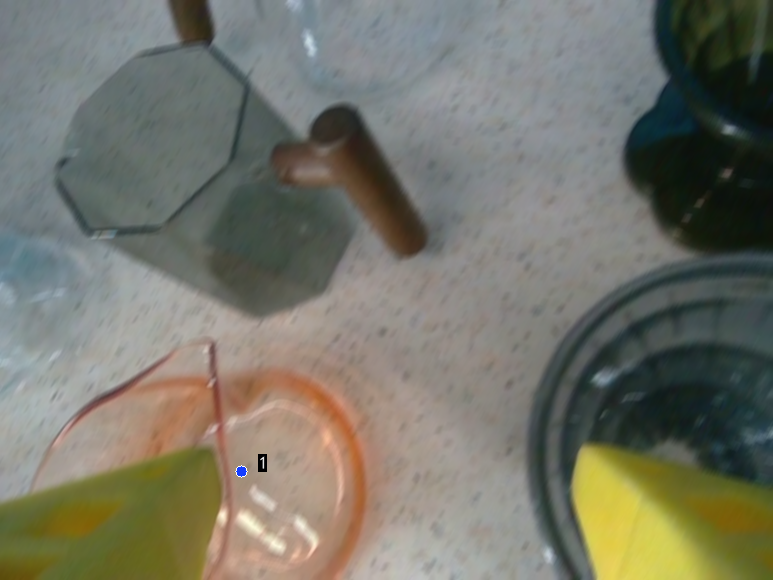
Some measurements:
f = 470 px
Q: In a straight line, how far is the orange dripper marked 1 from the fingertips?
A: Approximately 0.156 metres.
